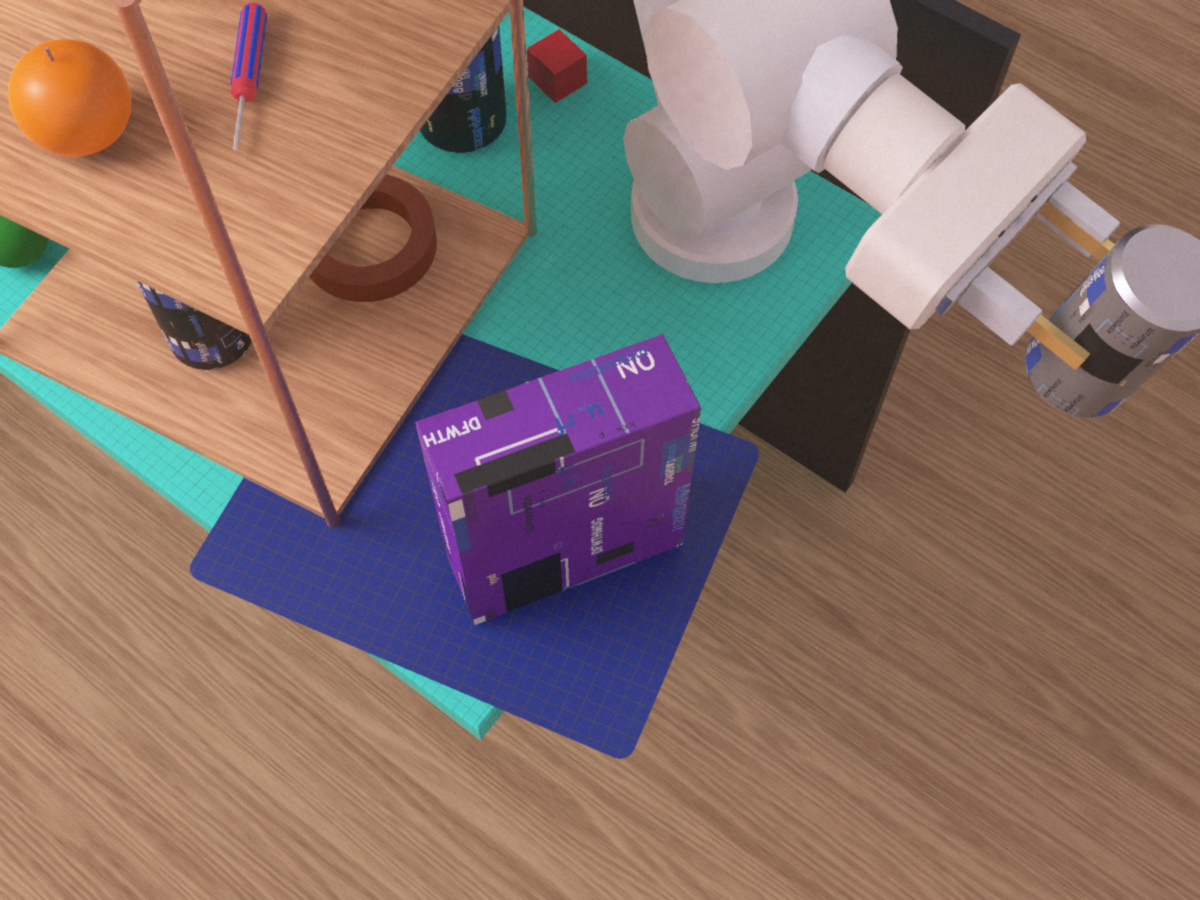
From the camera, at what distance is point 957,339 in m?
1.973

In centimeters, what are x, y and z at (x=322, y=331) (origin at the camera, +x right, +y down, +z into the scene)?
(-22.1, -9.4, 110.8)

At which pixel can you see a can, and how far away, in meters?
[1122, 322], 0.752 meters

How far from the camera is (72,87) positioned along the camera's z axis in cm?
81.1

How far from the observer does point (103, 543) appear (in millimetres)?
1823

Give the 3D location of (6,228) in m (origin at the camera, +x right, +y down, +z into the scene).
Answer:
(-0.470, -0.176, 1.101)

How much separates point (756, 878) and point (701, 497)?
750 mm

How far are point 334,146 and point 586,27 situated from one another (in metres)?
0.664

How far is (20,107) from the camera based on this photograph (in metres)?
0.817

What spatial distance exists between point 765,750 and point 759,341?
743 millimetres

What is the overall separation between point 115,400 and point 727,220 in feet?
1.627

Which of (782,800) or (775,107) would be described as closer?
(775,107)

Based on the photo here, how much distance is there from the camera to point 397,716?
1717 millimetres

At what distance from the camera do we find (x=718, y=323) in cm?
112.4

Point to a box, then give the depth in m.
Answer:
(563, 476), 0.852 m

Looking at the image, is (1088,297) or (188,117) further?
(188,117)

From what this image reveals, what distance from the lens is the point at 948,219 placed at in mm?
784

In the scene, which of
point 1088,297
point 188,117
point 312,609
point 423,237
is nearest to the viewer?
point 1088,297

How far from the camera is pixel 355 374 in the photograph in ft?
3.575
